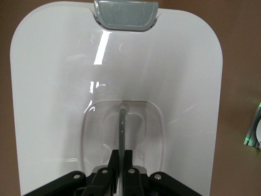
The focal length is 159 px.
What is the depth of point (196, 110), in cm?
19.4
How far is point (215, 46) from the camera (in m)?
0.173
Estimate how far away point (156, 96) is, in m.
0.194
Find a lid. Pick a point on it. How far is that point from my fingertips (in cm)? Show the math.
Where the fingertips would meet: at (121, 159), depth ≈ 16.4 cm
Lid: at (53, 102), depth ≈ 17.8 cm
Ahead = object depth - fingertip depth = 17.8 - 16.4 = 1.4 cm
Right of the fingertips ≈ -7.9 cm
Down from the fingertips ≈ -5.9 cm
Straight-line distance = √(ahead² + right² + down²) = √(1.4² + (-7.9)² + (-5.9)²) = 10.0 cm
